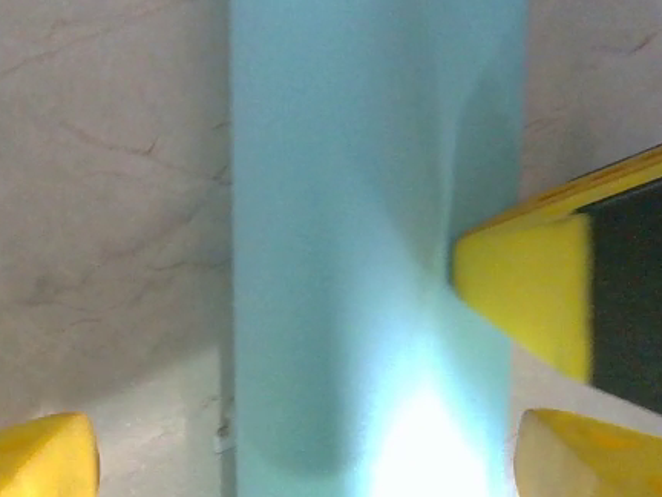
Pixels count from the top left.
Operator: Depth to the paper at pixel (377, 26), please.
Robot: 13.5 cm.
Operator: wrist view, how much up or down to line the jaws with the paper at pixel (377, 26)?
Robot: Up 5.1 cm.
Operator: am i left of the paper at pixel (377, 26)
True or false?
Robot: True.
